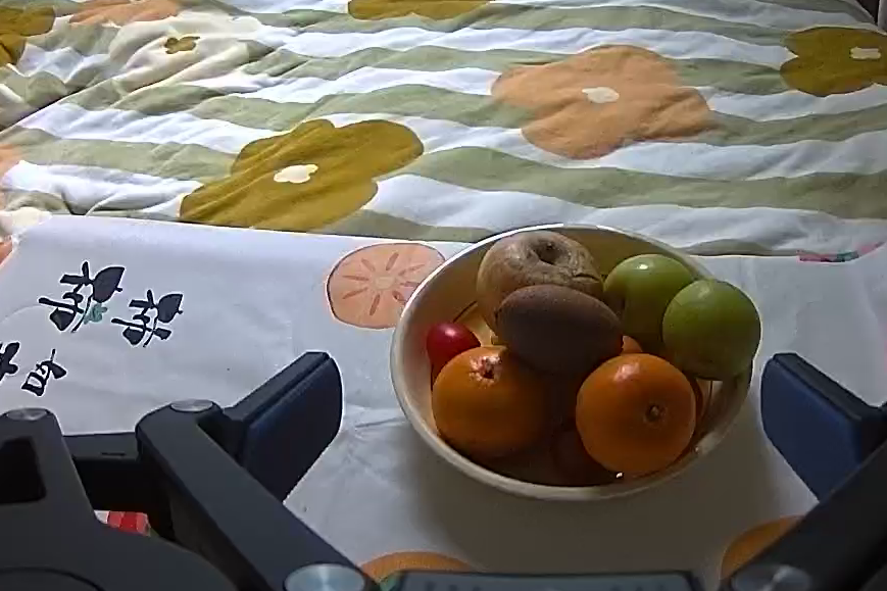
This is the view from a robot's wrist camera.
Q: What's the end-to-end length of the brown kiwi @ <554, 328>?
A: around 62 mm
Q: The green apple @ <713, 328>: how wide?
A: around 52 mm
Q: Which one is closer up, the green apple @ <713, 328> or the bowl @ <446, 295>?
A: the green apple
Q: Any idea how wide the brown kiwi @ <554, 328> is?
A: around 44 mm
Q: Camera-to-brown kiwi @ <554, 328> range?
A: around 371 mm
